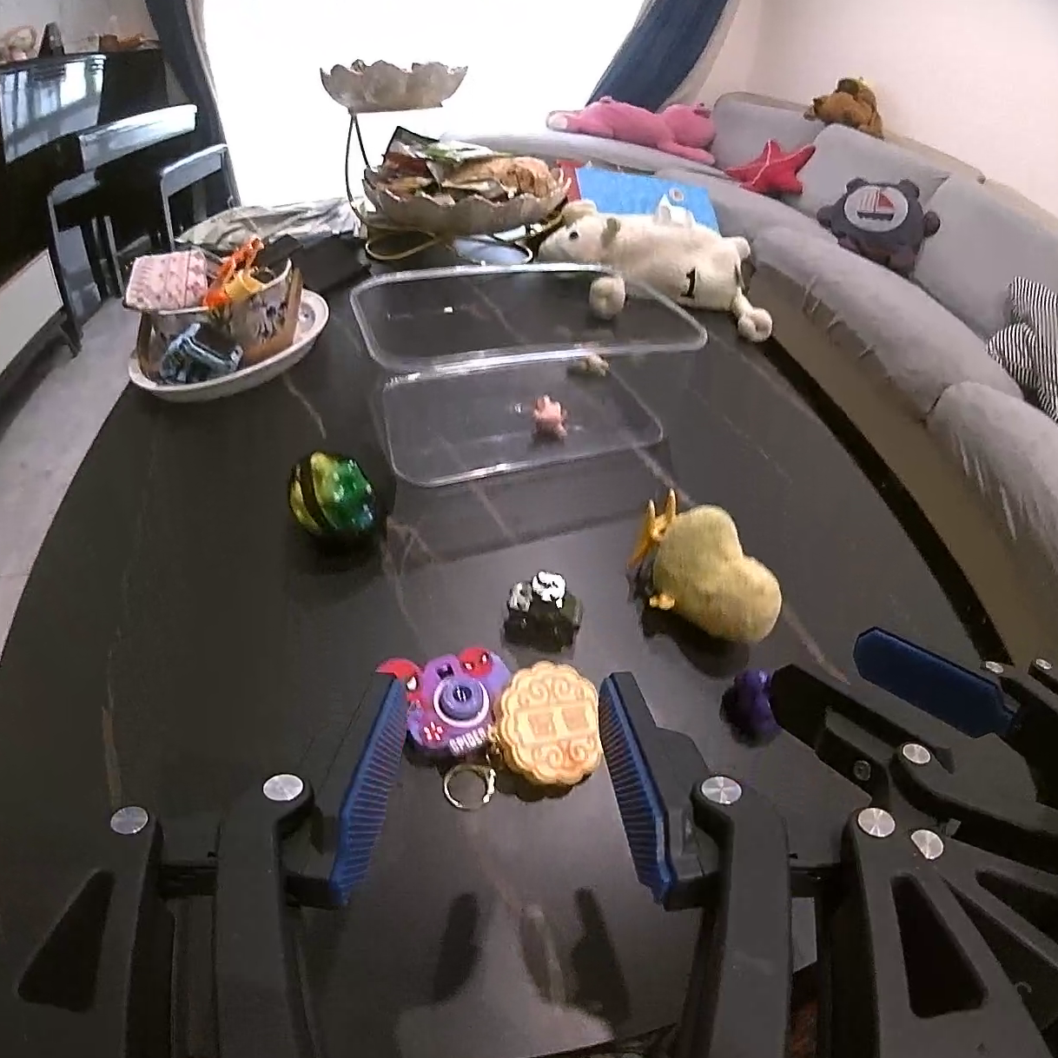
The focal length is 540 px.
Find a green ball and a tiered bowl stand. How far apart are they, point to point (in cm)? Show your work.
Green ball: at (331, 501), depth ~ 27.2 cm
Tiered bowl stand: at (456, 188), depth ~ 53.2 cm
Offset in the image plane ~ 40.5 cm
Depth offset = 53.2 - 27.2 = 26.0 cm
Total distance = sqrt(offset in the image plane**2 + depth offset**2) = sqrt(40.5**2 + 26.0**2) = 48.1 cm
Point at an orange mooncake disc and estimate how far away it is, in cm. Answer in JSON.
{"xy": [557, 727], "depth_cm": 23.0}
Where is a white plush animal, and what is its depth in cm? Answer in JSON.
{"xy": [673, 251], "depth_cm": 55.4}
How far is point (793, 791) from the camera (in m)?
0.23
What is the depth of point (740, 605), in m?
0.25
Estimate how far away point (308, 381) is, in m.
0.43
